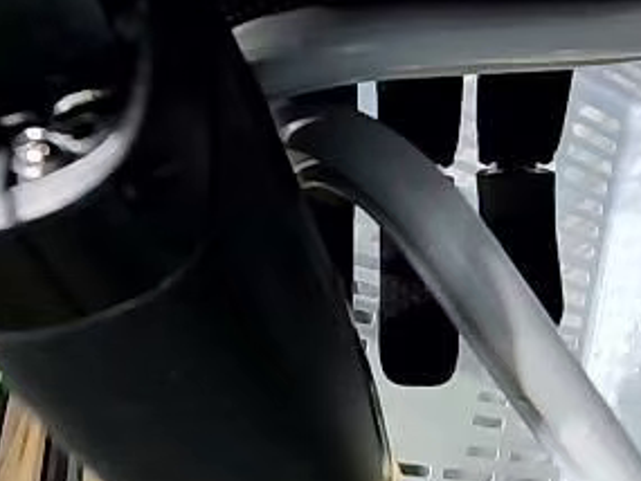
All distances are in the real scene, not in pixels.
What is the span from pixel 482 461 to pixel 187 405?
329 mm

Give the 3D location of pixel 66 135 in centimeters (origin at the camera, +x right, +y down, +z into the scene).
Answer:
(-1.9, -0.8, 5.3)

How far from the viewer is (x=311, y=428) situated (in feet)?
0.222

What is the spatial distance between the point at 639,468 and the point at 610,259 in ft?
0.984

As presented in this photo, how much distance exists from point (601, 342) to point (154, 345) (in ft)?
1.155

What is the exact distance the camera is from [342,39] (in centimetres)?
6.5

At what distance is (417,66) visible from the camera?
0.069 meters

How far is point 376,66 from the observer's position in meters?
0.068

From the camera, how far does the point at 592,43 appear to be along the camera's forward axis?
74 millimetres

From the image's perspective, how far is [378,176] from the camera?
0.079m

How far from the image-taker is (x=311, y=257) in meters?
0.063

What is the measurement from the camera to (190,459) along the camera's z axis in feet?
0.216

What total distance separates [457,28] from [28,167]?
41 mm

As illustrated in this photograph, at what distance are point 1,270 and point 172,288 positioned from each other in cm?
1.2

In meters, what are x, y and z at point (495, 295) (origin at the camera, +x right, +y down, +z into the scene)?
(0.022, 0.007, 0.082)

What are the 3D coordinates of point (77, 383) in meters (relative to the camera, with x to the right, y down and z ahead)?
(-0.020, 0.012, 0.059)

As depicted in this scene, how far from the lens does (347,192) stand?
0.082 meters
